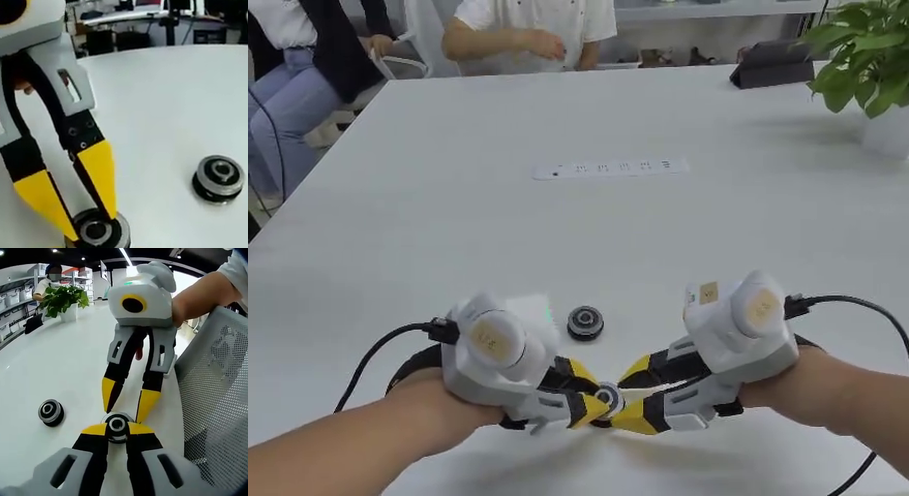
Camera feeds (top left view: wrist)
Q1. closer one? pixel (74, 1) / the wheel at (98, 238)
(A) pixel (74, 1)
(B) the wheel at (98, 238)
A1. B

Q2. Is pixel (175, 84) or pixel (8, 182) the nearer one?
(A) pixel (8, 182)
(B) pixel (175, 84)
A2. A

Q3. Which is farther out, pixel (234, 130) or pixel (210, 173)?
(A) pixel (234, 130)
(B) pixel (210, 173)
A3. A

